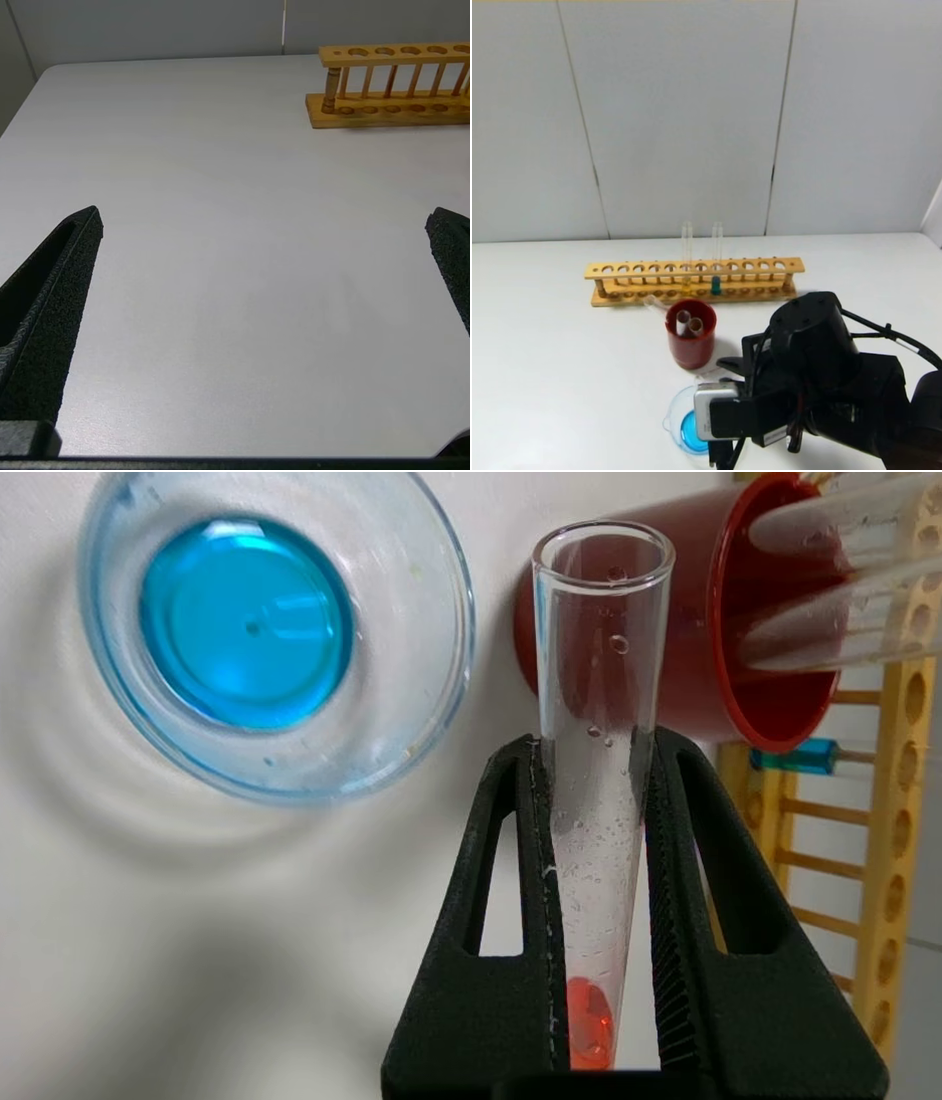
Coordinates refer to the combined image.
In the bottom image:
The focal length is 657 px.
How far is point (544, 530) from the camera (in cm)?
24.3
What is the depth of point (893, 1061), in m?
0.487
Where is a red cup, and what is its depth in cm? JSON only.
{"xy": [698, 655], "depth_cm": 17.5}
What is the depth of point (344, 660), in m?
0.194
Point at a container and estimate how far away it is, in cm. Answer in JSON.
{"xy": [274, 602], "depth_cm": 17.8}
